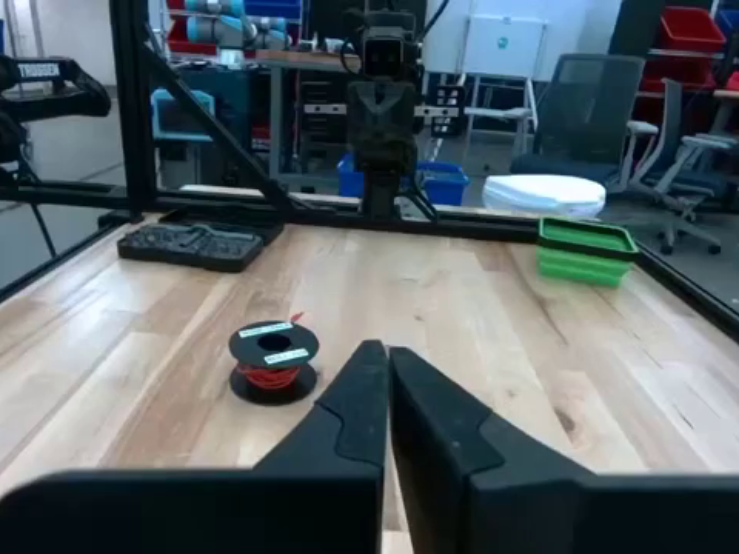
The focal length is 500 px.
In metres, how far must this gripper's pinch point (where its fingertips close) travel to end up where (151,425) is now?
0.272

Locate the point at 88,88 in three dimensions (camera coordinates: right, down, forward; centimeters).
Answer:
(-52.7, -35.4, 90.2)

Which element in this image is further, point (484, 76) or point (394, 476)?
point (484, 76)

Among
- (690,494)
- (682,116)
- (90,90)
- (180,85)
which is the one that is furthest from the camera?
(682,116)

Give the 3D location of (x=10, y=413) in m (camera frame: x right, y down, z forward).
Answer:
(-0.241, 0.091, 0.317)

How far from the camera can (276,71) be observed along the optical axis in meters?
2.357

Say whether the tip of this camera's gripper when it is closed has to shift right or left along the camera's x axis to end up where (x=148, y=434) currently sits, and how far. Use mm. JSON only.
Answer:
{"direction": "left", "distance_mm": 148}

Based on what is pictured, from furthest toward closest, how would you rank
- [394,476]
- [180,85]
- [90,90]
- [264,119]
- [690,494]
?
[264,119] > [90,90] > [180,85] > [394,476] > [690,494]

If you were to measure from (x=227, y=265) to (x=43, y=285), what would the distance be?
0.609 ft

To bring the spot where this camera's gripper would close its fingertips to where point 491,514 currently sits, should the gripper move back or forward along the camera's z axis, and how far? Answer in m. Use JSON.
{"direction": "back", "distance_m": 0.056}

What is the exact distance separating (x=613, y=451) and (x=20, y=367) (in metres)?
0.436

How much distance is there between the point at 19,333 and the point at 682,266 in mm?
3360

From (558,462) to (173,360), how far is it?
380mm

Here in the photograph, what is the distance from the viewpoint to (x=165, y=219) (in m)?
0.681

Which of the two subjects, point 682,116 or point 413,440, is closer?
point 413,440

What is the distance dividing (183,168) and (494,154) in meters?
2.908

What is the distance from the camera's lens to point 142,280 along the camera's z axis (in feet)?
1.705

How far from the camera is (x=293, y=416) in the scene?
0.346 metres

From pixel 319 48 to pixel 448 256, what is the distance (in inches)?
81.93

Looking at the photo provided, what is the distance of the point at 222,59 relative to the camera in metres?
2.344

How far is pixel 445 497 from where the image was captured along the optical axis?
0.220 feet

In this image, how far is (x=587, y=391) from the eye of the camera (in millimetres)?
410

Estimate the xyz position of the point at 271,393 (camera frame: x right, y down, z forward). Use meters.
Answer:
(-0.073, 0.086, 0.365)

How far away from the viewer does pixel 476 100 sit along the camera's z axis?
4509 millimetres

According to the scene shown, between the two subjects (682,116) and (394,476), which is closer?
(394,476)

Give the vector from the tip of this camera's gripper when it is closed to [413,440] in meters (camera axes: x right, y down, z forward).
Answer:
(0.003, 0.008, -0.028)

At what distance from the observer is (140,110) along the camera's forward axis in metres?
0.676
